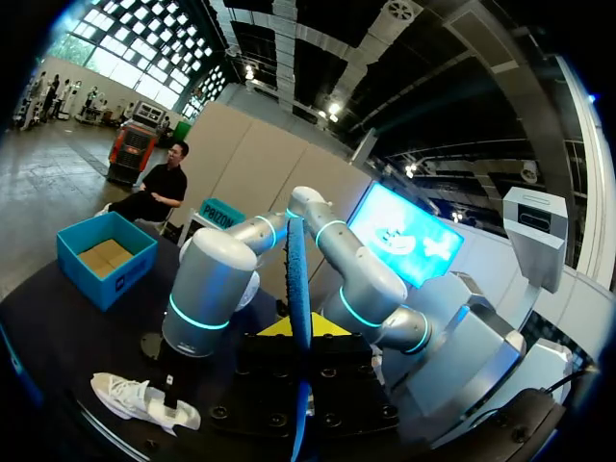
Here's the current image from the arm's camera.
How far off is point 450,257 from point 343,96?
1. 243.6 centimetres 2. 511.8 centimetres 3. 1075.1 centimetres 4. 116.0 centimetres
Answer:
2.
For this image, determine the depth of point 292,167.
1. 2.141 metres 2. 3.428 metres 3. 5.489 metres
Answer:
1.
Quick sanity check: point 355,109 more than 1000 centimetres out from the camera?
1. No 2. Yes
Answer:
1.
